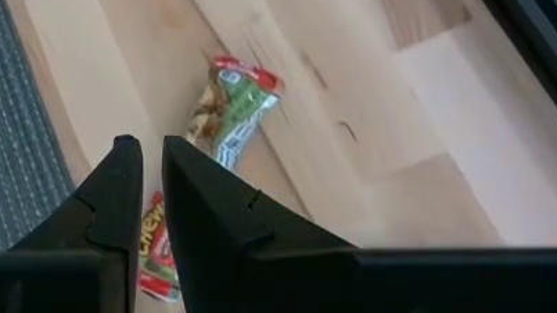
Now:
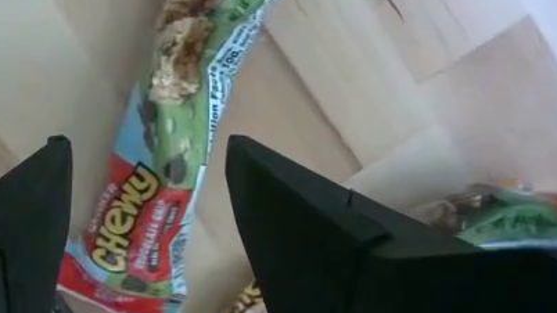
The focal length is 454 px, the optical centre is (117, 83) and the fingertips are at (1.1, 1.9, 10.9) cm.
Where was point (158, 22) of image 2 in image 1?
[191, 114]
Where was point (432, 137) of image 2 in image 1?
[370, 221]
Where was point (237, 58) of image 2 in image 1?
[239, 145]
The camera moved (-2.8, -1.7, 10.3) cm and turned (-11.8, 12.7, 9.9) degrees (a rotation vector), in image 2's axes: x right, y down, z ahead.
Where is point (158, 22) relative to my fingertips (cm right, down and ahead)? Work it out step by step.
Match in image 1: (191, 114)
Lens distortion: small
Without the rotation = (191, 114) rotated by (11.8, -12.7, -9.9) degrees = (86, 16)
Disparity in x = 86 − 158 = -72 px
Pixels from centre = 86 − 117 = -31 px
Depth = (focal length × move right − pixels from centre × move ahead) ÷ disparity = (454 × (-2.8) − (-31) × 10.3) ÷ (-72) = (-1271.2 − (-319.3)) ÷ (-72) = -951.9 ÷ (-72) = 13.2 cm
Right of the camera = (x − centre x) × depth ÷ focal length = (158 − 117) × 13.2 ÷ 454 = 1.2 cm
Down from the camera = (y − centre y) × depth ÷ focal length = (22 − 83) × 13.2 ÷ 454 = -1.8 cm
Offset = (right, down, depth) − fingertips = (1.2, -1.8, 13.2) − (1.1, 1.9, 10.9) = (0.1, -3.7, 2.3) cm
If I closed now, would that point be between the fingertips? no
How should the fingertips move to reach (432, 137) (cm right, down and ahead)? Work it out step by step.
Match in image 1: (370, 221)
Lens distortion: small
Without the rotation = (370, 221) rotated by (11.8, -12.7, -9.9) degrees = (255, 84)
Disparity in x = 255 − 432 = -177 px
Pixels from centre = 255 − 117 = 138 px
Depth = (focal length × move right − pixels from centre × move ahead) ÷ disparity = (454 × (-2.8) − 138 × 10.3) ÷ (-177) = (-1271.2 − 1421.4) ÷ (-177) = -2692.6 ÷ (-177) = 15.2 cm
Right of the camera ≈ 10.7 cm
Down from the camera ≈ 1.8 cm
Offset = (right, down, depth) − fingertips = (10.7, 1.8, 15.2) − (1.1, 1.9, 10.9) = (9.6, -0.1, 4.3) cm
If I closed now, would that point be between the fingertips? no
